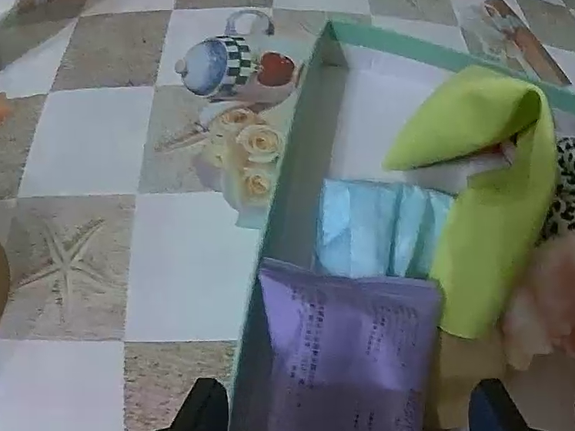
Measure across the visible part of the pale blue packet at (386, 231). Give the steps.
Physical span ~ 4.8 cm
Edge pixels: (318, 225), (439, 236)
Span in the image = sqrt((439 - 318)**2 + (236 - 225)**2) = 121 px
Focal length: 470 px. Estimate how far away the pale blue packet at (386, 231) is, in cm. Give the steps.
Depth = focal length * physical span / span in the image = 470 * 4.8 / 121 = 18.6 cm
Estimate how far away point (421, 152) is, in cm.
20.9
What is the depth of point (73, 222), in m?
0.18
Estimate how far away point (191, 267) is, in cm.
18.7
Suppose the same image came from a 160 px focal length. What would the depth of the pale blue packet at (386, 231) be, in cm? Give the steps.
Depth = focal length * physical span / span in the image = 160 * 4.8 / 121 = 6.3 cm
